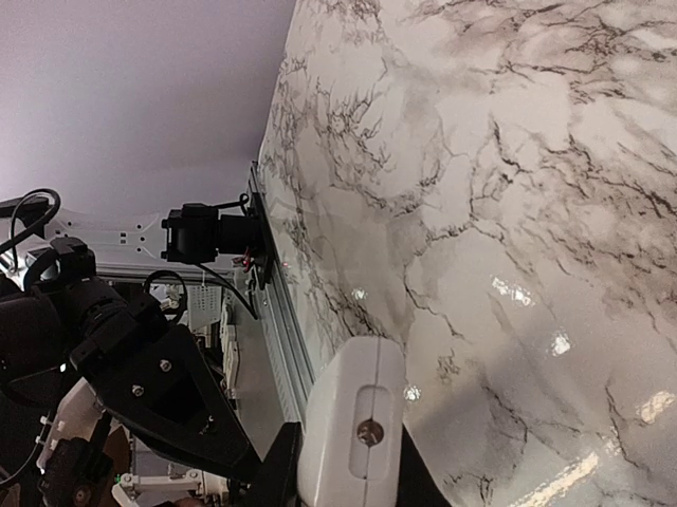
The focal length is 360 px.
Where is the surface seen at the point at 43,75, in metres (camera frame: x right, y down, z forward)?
(-0.535, -0.328, 0.479)

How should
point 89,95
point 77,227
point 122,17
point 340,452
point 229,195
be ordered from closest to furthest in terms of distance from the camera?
1. point 340,452
2. point 77,227
3. point 122,17
4. point 89,95
5. point 229,195

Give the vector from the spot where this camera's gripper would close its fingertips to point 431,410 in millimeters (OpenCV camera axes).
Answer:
(48, 29, 73)

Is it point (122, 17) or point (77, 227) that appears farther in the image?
point (122, 17)

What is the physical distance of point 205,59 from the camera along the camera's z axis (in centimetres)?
56.5

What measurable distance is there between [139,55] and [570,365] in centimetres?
71.3

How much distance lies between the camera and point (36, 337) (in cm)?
18.4

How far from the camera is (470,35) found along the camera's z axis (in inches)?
5.89

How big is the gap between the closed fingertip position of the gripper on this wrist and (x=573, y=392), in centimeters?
7.9

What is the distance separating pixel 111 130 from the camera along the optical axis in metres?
0.591

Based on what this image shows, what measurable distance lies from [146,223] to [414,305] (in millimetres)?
419

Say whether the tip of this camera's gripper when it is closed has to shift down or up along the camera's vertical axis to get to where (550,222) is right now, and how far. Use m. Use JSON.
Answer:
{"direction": "up", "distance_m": 0.061}

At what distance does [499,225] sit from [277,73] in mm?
596

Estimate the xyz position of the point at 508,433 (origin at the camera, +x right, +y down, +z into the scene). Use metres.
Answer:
(0.070, 0.072, 0.120)

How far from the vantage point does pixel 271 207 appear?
527 mm

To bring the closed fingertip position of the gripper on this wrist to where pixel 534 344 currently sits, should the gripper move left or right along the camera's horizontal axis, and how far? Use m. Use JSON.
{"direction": "right", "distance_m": 0.072}

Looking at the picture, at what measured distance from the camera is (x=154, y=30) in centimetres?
50.7

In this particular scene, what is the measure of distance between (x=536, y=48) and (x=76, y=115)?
0.738 metres

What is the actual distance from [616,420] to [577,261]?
0.177ft

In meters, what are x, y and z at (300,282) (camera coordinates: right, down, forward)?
(-0.030, 0.032, 0.372)

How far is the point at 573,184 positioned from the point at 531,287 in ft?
0.133

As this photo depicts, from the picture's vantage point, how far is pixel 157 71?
1.814ft

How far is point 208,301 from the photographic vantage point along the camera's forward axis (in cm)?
108.2

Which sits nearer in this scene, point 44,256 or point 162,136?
point 44,256

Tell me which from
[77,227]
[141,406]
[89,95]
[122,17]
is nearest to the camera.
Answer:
[141,406]

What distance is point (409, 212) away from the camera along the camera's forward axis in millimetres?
198

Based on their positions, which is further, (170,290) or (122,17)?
(170,290)
